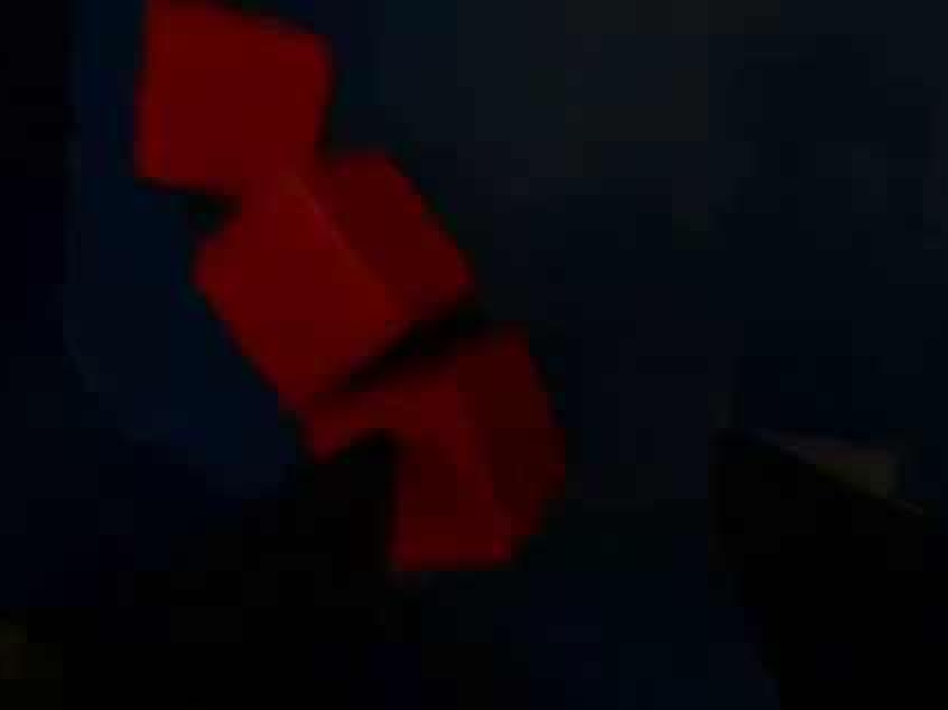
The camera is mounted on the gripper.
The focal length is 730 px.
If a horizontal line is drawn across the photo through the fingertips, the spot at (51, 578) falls below it.
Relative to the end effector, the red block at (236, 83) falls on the left.
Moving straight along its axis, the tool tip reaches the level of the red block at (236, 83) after 0.024 m.
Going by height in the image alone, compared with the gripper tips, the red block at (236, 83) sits higher.
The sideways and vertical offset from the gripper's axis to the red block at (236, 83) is 0.052 m left and 0.054 m up.
